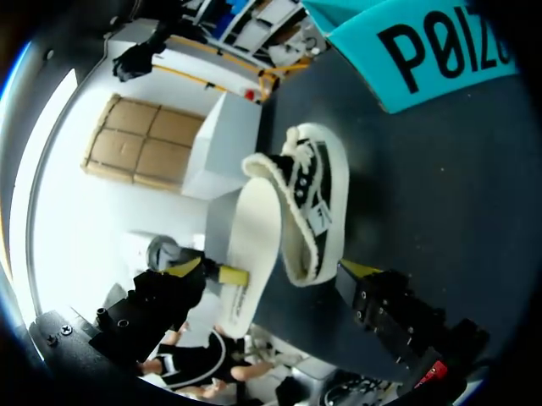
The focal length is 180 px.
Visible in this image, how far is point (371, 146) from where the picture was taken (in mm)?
226

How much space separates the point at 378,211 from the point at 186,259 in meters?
0.282

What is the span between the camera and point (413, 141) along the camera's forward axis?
17.0 cm

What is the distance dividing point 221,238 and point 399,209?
1.808 feet

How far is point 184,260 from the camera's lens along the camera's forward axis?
0.793ft

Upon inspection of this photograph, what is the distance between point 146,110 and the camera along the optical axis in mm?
1241

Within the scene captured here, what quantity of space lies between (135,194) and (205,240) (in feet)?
3.306

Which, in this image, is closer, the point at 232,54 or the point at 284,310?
the point at 284,310

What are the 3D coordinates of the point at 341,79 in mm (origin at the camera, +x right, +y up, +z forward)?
(146, 251, 291)

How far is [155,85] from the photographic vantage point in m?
1.377

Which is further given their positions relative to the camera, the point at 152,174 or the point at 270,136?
the point at 152,174

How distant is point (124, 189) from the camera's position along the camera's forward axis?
1.160 m

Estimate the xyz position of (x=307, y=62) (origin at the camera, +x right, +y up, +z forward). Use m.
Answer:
(0.427, 1.624, 1.618)

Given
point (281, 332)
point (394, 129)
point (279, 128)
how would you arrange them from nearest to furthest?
point (394, 129) → point (281, 332) → point (279, 128)

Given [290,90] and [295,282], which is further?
[290,90]

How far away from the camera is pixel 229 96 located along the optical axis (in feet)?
1.623

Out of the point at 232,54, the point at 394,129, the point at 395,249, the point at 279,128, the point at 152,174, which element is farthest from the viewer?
the point at 232,54

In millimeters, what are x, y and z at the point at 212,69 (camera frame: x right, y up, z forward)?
(-690, 1547, 1629)

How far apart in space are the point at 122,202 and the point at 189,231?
67.9cm

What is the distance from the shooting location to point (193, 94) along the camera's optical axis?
1641mm

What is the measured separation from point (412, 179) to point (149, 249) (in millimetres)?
438

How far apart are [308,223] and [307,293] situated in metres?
0.136

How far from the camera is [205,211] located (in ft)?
5.183
